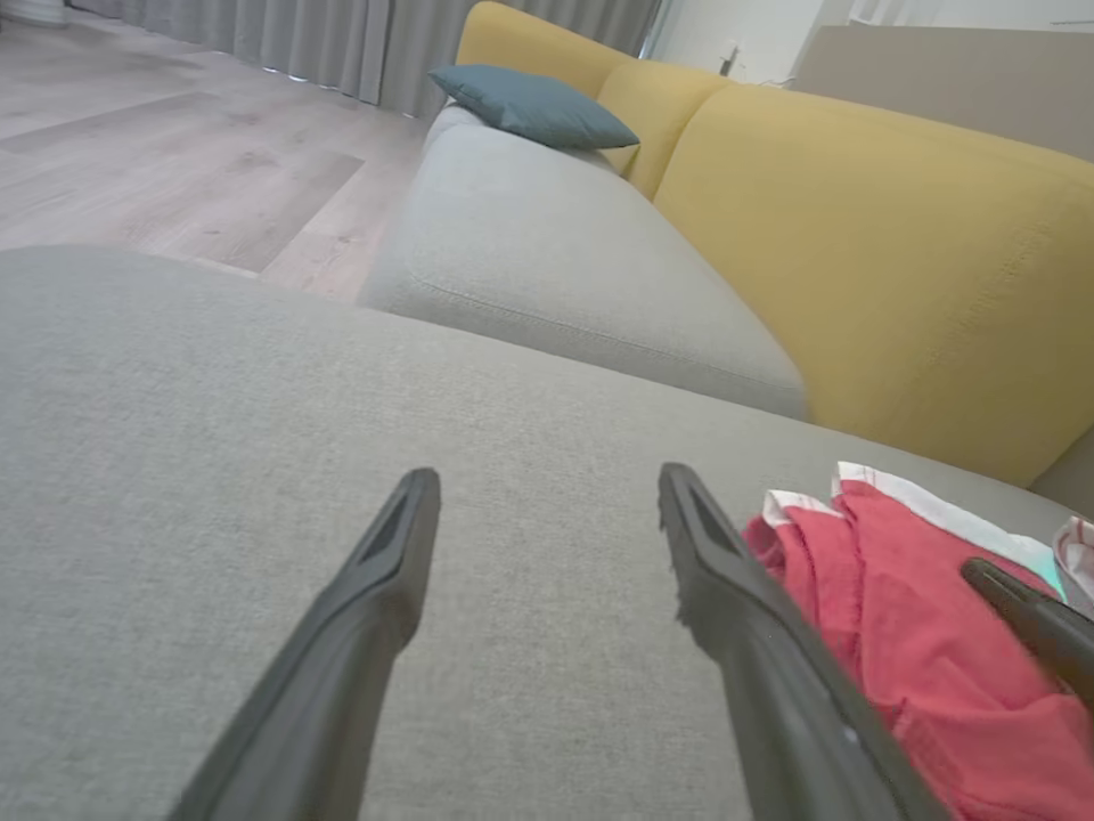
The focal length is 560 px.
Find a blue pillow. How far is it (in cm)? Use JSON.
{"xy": [532, 106], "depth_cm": 149.8}
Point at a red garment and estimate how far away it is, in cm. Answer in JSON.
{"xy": [988, 725], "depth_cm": 18.3}
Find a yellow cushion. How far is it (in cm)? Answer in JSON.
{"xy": [963, 271], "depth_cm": 59.6}
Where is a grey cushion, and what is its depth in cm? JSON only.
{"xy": [128, 429], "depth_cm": 23.4}
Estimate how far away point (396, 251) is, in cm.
63.3
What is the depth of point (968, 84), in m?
1.01
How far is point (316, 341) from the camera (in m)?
0.34
